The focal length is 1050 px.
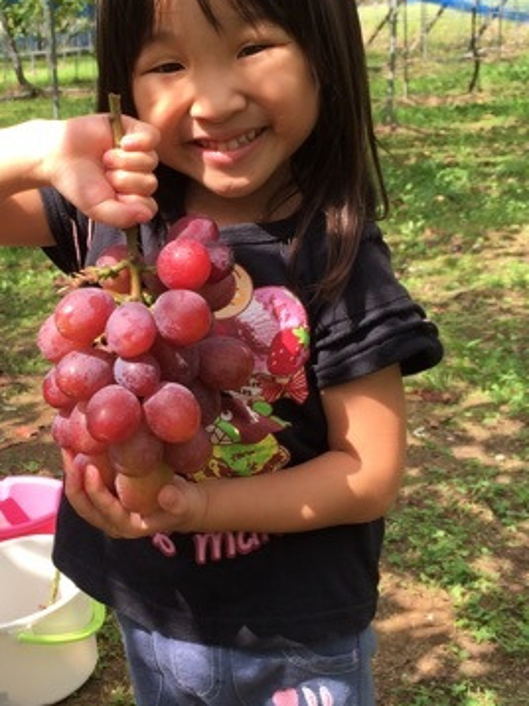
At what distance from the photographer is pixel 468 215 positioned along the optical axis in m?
8.15

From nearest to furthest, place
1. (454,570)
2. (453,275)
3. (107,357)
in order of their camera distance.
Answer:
(107,357)
(454,570)
(453,275)

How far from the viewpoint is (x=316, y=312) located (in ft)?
4.22

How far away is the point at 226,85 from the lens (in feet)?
3.90

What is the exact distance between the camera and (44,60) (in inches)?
1257

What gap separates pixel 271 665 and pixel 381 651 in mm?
1711

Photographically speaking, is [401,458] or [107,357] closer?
[107,357]

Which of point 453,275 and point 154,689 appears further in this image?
point 453,275

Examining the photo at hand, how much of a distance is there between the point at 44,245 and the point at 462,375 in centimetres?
371

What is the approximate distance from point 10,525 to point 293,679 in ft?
6.64

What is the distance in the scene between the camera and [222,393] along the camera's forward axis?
3.90ft

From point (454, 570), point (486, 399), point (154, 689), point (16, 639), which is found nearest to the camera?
point (154, 689)

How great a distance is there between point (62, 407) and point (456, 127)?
1265cm

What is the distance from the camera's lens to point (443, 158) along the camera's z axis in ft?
35.4

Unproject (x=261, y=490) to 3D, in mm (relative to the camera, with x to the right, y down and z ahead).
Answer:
(-4, 162, 1232)

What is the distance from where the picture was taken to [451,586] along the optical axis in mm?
3272

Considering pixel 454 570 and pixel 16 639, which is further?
pixel 454 570

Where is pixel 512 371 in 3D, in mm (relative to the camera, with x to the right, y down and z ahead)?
(1146, 91, 4969)

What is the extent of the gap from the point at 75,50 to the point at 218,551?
32.6m

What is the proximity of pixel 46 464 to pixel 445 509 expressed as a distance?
1627 millimetres

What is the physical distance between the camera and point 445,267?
22.6 feet

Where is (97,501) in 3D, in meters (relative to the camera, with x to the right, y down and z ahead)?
(-0.18, 0.16, 1.12)

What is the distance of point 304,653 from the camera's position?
4.41 ft
